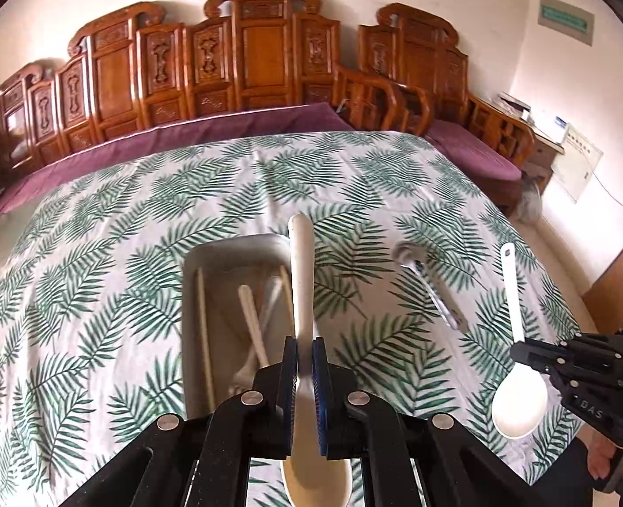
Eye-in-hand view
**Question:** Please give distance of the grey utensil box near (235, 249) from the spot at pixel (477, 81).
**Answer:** Roughly 186.7 cm

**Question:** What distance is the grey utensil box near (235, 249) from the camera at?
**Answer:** Roughly 30.8 cm

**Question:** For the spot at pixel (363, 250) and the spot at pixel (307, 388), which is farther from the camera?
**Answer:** The spot at pixel (363, 250)

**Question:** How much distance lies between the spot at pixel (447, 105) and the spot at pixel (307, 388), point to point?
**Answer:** Roughly 167.3 cm

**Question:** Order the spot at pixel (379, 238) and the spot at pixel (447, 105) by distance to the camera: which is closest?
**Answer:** The spot at pixel (379, 238)

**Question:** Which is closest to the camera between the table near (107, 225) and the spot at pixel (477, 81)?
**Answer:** The table near (107, 225)

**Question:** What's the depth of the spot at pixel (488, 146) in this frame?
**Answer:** Roughly 109.8 cm

